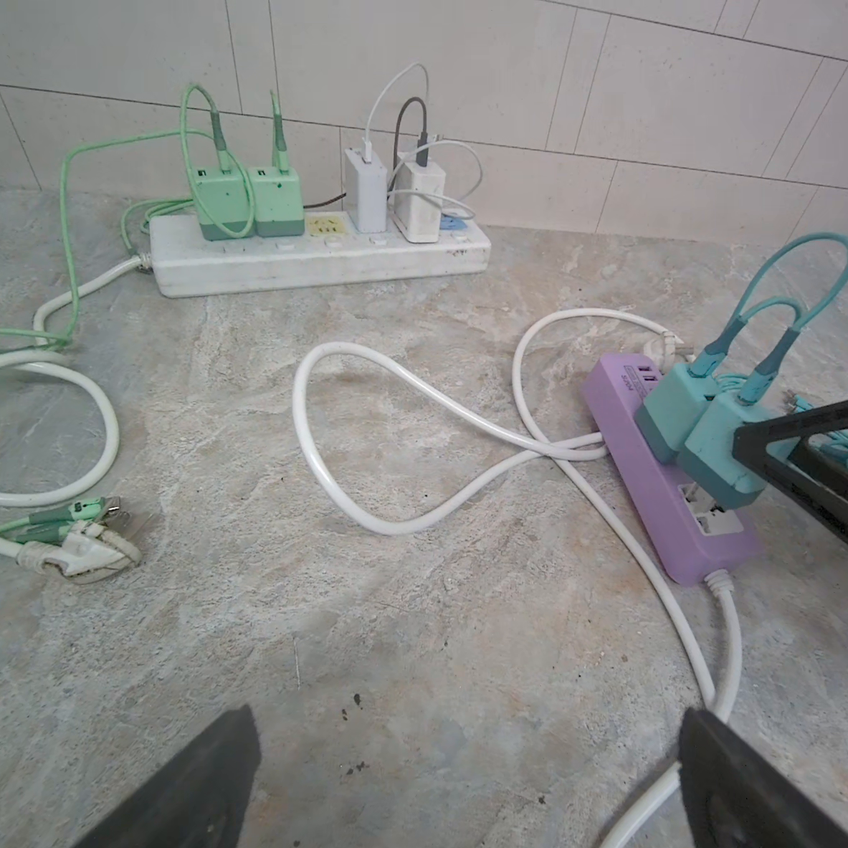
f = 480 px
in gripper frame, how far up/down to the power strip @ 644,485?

6.9 cm down

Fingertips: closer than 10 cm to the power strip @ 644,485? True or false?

false

